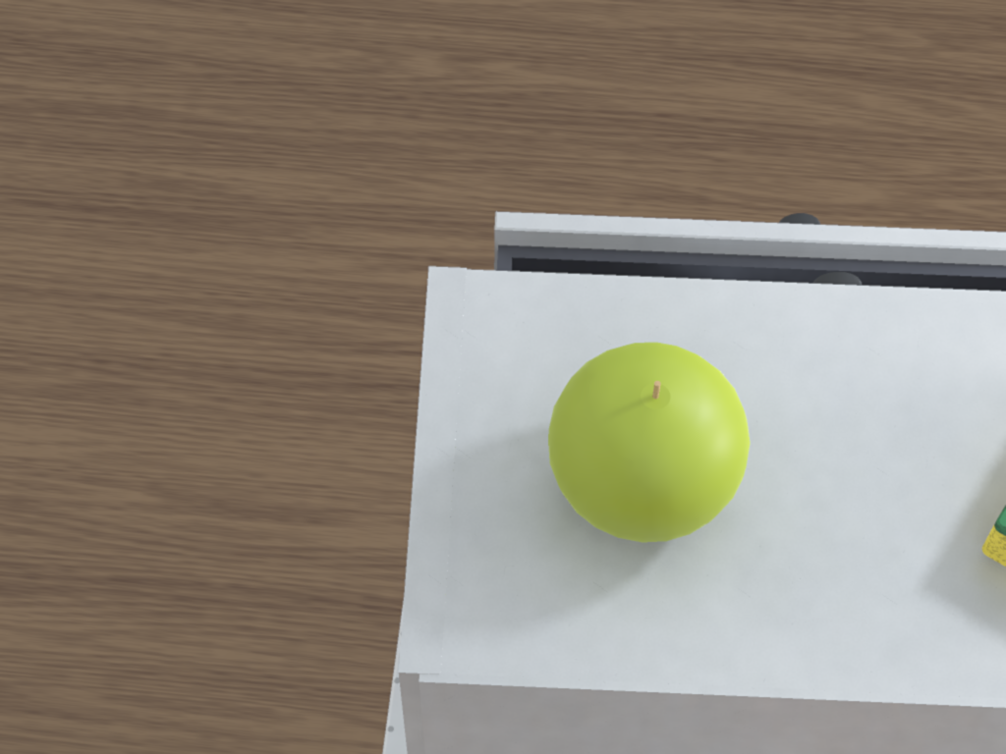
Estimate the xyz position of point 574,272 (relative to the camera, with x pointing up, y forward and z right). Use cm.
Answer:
(5.8, 106.0, 4.0)

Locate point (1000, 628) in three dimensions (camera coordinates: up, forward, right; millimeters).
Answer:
(-105, 791, 207)

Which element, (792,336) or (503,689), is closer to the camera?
(503,689)

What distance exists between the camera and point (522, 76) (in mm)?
2572

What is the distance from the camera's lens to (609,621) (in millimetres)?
791

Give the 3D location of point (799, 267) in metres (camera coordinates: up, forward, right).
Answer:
(0.060, 1.048, 0.163)

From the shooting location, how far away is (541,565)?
80.3 cm

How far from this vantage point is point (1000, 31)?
2.62 m

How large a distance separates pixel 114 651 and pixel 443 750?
4.508 ft

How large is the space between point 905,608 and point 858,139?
5.910ft

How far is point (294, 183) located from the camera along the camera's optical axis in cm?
248.0

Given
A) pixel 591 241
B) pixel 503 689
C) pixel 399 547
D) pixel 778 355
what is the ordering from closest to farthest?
pixel 503 689 < pixel 778 355 < pixel 591 241 < pixel 399 547

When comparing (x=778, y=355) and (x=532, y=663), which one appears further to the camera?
(x=778, y=355)

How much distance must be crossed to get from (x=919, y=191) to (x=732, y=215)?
24.9cm

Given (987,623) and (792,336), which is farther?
(792,336)

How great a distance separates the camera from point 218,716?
6.937ft

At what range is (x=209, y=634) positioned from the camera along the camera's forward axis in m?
2.16

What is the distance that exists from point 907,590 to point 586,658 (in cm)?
13.9

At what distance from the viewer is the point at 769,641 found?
0.79m

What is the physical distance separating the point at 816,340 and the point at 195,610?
1435mm

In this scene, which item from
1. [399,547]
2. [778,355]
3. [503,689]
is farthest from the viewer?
[399,547]

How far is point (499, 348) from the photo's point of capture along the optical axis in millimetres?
857

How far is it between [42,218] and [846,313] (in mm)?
1758
